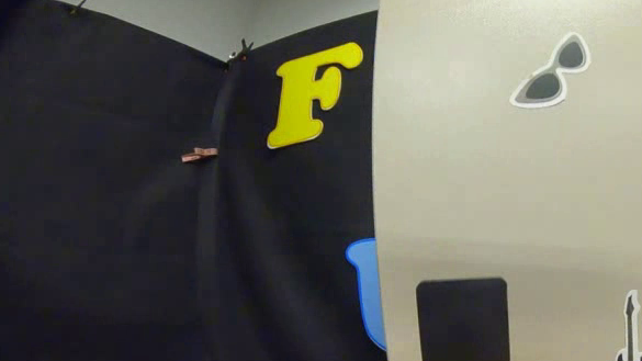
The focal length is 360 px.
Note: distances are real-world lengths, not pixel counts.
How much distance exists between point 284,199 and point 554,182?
652mm

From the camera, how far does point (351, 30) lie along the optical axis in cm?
80.7

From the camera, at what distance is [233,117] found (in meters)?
0.88

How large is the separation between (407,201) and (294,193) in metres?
0.59

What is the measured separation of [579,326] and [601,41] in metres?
0.19

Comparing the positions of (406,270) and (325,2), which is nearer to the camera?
(406,270)

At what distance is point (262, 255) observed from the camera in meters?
0.74

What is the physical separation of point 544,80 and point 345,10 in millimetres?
979

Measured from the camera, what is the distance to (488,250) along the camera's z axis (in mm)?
148

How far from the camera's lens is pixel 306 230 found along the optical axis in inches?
28.38

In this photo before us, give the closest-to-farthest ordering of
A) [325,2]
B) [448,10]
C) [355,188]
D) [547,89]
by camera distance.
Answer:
[547,89] < [448,10] < [355,188] < [325,2]

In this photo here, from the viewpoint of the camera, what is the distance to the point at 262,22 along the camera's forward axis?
106.9 cm

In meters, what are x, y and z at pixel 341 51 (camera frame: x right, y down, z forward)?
(0.022, -0.340, 0.780)

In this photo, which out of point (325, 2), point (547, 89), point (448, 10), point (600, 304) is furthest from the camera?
point (325, 2)

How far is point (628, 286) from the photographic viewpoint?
113 millimetres

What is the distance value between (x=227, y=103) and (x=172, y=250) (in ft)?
1.39

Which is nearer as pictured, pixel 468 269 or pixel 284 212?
pixel 468 269

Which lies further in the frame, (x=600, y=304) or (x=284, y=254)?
(x=284, y=254)

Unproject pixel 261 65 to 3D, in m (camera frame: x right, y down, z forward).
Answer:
(-0.181, -0.340, 0.891)

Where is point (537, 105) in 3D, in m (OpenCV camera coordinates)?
(0.105, -0.048, 0.152)

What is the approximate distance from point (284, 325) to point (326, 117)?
499 mm

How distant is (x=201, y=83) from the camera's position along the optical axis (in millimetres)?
904

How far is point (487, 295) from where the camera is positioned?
11.4 cm
